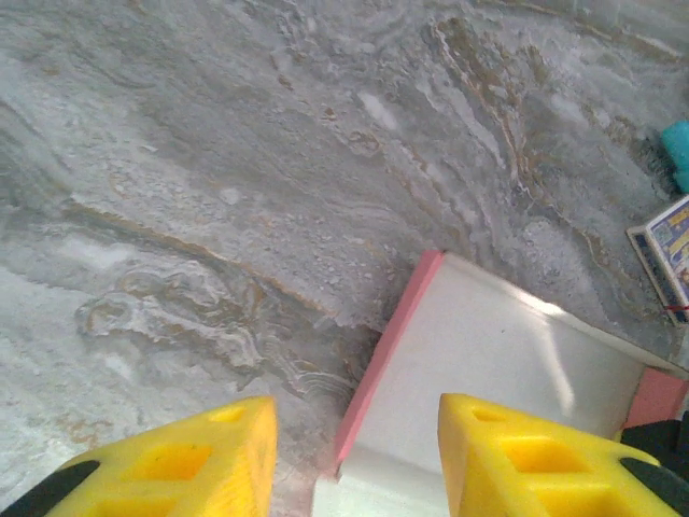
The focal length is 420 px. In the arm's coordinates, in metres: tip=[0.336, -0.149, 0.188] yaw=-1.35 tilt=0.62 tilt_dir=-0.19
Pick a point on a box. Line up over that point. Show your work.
Box: at (659, 241)
Going straight down, the gripper lands at: (277, 348)
Error right in the picture: about 0.279 m
Error up in the picture: about 0.074 m
Picture right, in the arm's axes = (cos(yaw), sin(yaw)) = (cos(-1.35), sin(-1.35)) = (0.219, -0.976)
Picture up, in the arm's axes = (-sin(yaw), cos(yaw)) = (0.976, 0.219)
Move = error right * picture right + error up * picture up = 0.279 * (0.219, -0.976) + 0.074 * (0.976, 0.219) = (0.133, -0.256) m
Goal = tip + move = (0.336, -0.149) + (0.133, -0.256) = (0.469, -0.405) m
Distance to move = sqrt(0.133^2 + (-0.256)^2) = 0.288 m
Lined up before the move (within 0.02 m)? 0.288 >= 0.02, so no
